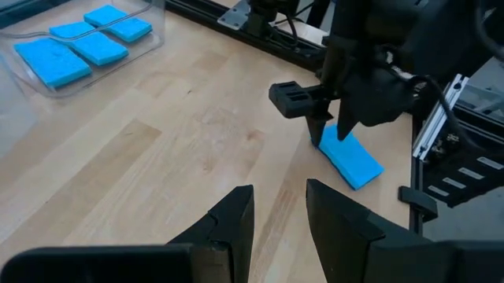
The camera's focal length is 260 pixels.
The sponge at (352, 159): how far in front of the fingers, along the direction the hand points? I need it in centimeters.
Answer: Approximately 25.5 cm.
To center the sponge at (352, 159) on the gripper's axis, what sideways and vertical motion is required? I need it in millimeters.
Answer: 136 mm right and 97 mm down.
